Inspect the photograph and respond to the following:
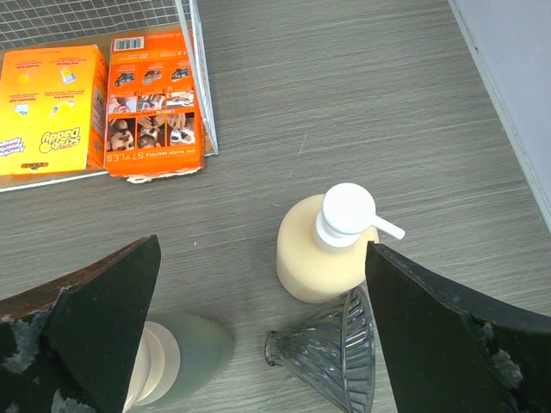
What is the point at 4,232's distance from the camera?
1.290ft

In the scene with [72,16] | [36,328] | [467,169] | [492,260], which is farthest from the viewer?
[72,16]

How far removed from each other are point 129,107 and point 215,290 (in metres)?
0.22

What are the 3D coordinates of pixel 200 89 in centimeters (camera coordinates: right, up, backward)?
(-7.1, 10.9, -34.7)

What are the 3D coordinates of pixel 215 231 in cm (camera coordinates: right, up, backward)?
(-6.4, -2.7, -39.6)

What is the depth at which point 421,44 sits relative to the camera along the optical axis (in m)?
0.48

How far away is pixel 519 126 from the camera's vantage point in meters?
0.44

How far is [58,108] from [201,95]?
6.31 inches

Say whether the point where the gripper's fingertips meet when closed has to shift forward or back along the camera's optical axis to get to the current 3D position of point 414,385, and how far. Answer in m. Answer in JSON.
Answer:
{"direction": "back", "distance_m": 0.048}

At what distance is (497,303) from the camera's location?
0.293 feet

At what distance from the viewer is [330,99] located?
0.45m

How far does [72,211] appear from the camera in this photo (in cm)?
40.2

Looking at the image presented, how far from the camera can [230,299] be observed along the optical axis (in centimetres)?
37.4

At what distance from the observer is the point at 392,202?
0.41 meters

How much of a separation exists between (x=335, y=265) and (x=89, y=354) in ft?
0.62

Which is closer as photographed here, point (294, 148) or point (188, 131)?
point (188, 131)

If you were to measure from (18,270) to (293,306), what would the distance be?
0.947ft

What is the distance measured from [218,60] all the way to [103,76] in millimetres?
138

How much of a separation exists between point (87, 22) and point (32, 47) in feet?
0.25

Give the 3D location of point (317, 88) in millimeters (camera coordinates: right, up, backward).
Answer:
(51, 145, -456)

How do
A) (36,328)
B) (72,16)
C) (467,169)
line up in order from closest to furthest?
1. (36,328)
2. (467,169)
3. (72,16)

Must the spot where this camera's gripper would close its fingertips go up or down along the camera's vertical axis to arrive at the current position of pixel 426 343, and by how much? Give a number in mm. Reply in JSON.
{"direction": "down", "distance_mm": 17}

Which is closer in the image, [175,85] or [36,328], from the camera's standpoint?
[36,328]

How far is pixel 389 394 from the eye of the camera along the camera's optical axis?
34.7cm

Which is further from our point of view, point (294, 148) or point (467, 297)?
point (294, 148)

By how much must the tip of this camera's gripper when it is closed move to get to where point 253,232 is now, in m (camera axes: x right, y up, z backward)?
(-0.017, -0.011, -0.247)

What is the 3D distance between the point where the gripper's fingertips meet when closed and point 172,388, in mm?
129
